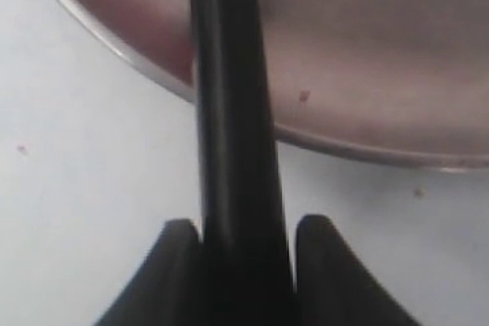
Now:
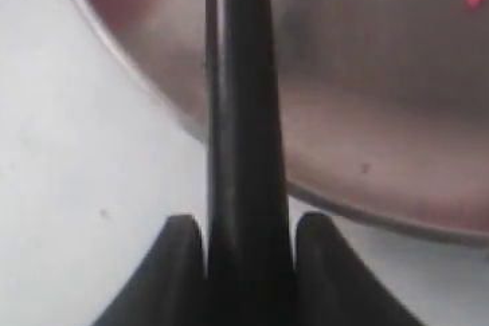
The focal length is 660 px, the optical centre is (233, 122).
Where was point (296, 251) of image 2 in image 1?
on the gripper
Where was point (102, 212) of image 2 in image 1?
[31, 156]
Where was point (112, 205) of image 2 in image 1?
[41, 149]
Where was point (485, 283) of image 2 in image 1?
[421, 212]
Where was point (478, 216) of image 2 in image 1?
[415, 139]
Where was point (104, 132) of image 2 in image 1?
[33, 73]
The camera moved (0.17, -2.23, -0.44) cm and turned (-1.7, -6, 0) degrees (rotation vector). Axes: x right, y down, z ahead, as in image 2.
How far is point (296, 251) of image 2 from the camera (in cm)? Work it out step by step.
In image 1: it moves with the camera, so can't triangulate
Depth ≈ 10.6 cm
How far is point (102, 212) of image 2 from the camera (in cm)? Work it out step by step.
In image 1: (31, 156)
Lens distortion: small
With the camera's turn undone = (31, 156) rotated by (1.7, 6, 0) degrees = (105, 136)
Shift in y = 136 − 212 = -76 px
Pixels from centre = 136 − 122 = 14 px
Depth = (focal length × move down − pixels from centre × move ahead) / shift = (660 × (-2.23) − 14 × (-0.44)) / (-76) = (-1471.8 − (-6.16)) / (-76) = -1465.64 / (-76) = 19.3 cm
